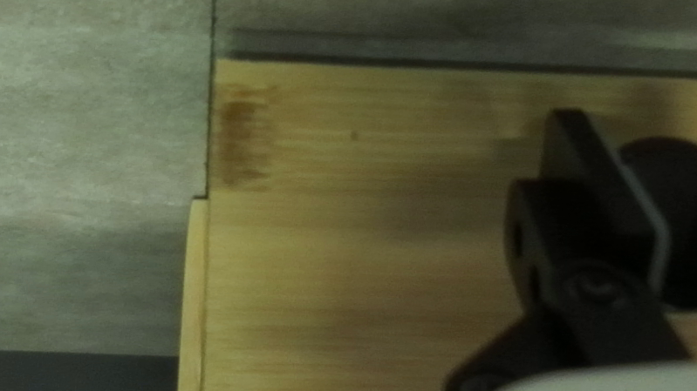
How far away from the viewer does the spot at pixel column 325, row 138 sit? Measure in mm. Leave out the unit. 182
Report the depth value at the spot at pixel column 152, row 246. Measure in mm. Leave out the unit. 350
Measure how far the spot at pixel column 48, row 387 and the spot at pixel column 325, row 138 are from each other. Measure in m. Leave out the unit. 0.464
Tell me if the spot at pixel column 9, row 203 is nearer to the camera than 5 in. nope
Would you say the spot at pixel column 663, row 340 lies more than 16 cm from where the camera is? nope
